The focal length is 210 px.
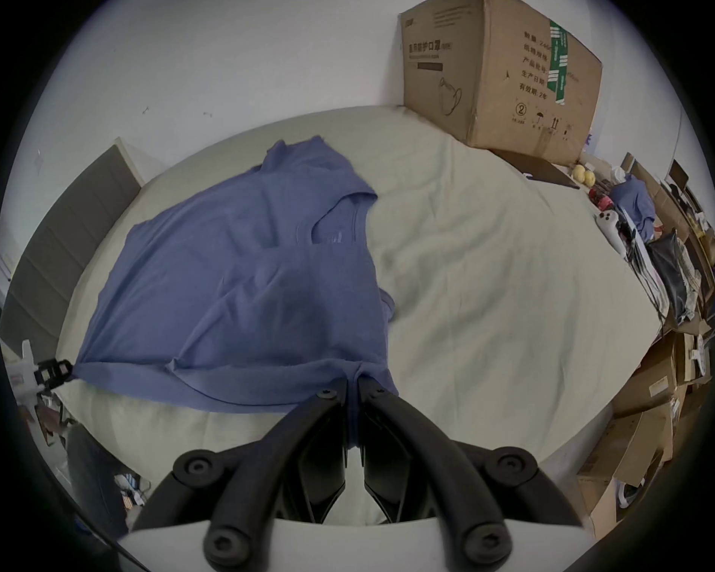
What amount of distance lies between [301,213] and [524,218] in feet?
1.15

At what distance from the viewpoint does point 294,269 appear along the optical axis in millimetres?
221

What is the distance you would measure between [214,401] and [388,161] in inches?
18.10

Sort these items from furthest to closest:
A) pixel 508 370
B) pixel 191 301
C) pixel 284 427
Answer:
pixel 191 301 → pixel 508 370 → pixel 284 427

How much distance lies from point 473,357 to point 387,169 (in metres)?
0.34

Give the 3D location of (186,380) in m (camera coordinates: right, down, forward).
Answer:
(-0.169, 0.093, 0.154)

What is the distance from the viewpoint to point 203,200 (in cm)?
34.4

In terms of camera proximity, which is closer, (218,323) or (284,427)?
(284,427)

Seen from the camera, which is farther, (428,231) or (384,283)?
(428,231)

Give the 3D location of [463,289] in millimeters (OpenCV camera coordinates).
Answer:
(113, 4, 210)

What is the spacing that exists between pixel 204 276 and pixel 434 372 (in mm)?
295

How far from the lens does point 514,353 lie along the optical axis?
16.8 cm

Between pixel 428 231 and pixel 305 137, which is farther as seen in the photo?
pixel 305 137

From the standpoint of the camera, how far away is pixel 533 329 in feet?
0.58

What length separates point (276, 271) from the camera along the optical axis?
222 millimetres

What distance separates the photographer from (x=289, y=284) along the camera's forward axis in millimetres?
211

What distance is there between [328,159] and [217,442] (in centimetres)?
47.3

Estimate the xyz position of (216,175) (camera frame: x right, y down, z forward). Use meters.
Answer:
(-0.382, -0.299, 0.448)

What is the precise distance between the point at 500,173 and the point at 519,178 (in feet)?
0.17

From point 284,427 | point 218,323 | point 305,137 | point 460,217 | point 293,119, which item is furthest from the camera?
point 293,119

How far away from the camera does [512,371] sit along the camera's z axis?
0.520 ft

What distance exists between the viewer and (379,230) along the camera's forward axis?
265mm

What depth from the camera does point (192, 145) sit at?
71.3 centimetres
